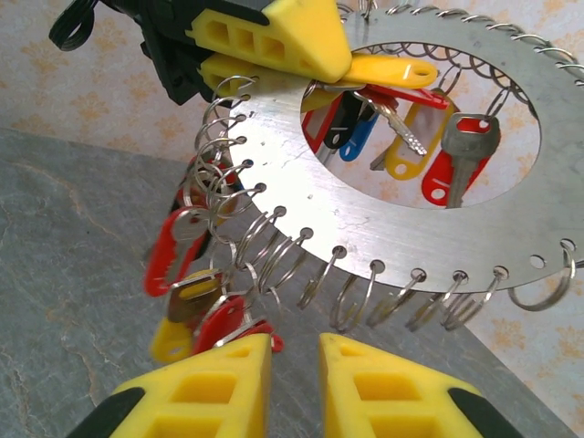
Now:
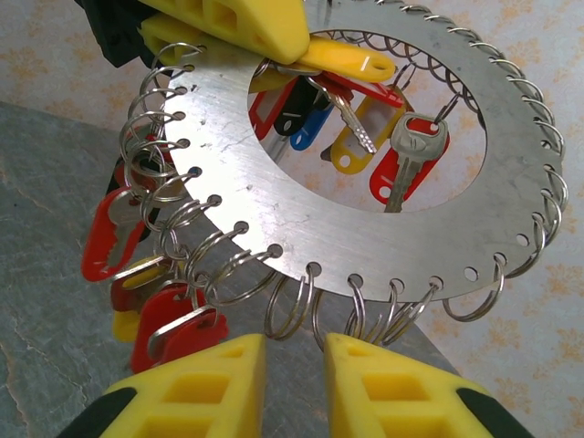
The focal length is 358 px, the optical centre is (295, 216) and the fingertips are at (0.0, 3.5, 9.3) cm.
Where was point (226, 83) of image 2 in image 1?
[280, 106]
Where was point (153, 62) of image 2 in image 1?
[213, 96]
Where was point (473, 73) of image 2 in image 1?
[519, 66]
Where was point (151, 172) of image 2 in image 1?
[215, 191]
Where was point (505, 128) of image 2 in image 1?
[559, 115]
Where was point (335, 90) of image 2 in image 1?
[380, 101]
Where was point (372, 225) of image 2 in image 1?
[431, 222]
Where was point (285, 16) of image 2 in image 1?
[325, 42]
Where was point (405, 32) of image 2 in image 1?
[443, 36]
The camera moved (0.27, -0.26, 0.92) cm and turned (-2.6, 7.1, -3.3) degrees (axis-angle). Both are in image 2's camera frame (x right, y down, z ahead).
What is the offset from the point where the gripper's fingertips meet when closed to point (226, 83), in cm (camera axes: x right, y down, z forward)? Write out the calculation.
In image 1: (280, 106)
Lens distortion: small, but there's too little parallax to triangulate reliably
Depth: about 12.4 cm
Right of the camera = (x - centre x) * depth / focal length = (226 - 295) * 12.4 / 358 = -2.4 cm
Down from the camera = (y - centre y) * depth / focal length = (83 - 216) * 12.4 / 358 = -4.6 cm
From the fingertips = (right, down, depth) - fingertips = (-2.4, -4.6, 12.4) - (0.0, 3.5, 9.3) = (-2.4, -8.1, 3.1) cm
Between the fingers? no
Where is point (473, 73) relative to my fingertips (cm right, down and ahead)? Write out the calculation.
In image 1: (519, 66)
Lens distortion: small
Without the rotation = (519, 66) rotated by (2.6, -7.1, 3.3) degrees = (473, 69)
Parallax in y = 69 - 73 = -4 px, too small to triangulate
Depth: about 14.3 cm
Right of the camera = (x - centre x) * depth / focal length = (473 - 295) * 14.3 / 358 = 7.1 cm
Down from the camera = (y - centre y) * depth / focal length = (73 - 216) * 14.3 / 358 = -5.7 cm
From the fingertips = (right, down, depth) - fingertips = (7.1, -5.7, 14.3) - (0.0, 3.5, 9.3) = (7.1, -9.2, 5.0) cm
Between the fingers? no
